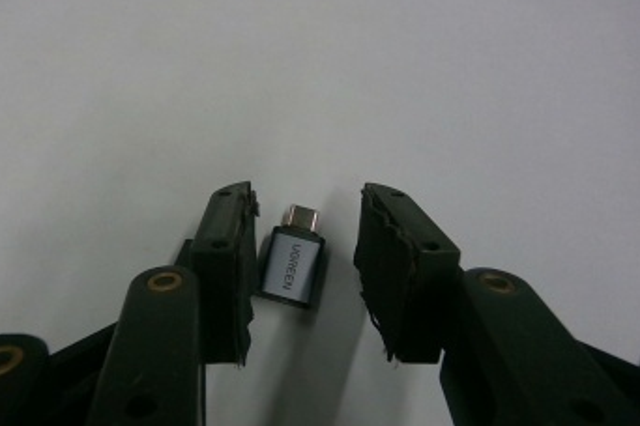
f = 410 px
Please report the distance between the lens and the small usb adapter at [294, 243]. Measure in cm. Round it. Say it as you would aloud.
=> eleven centimetres
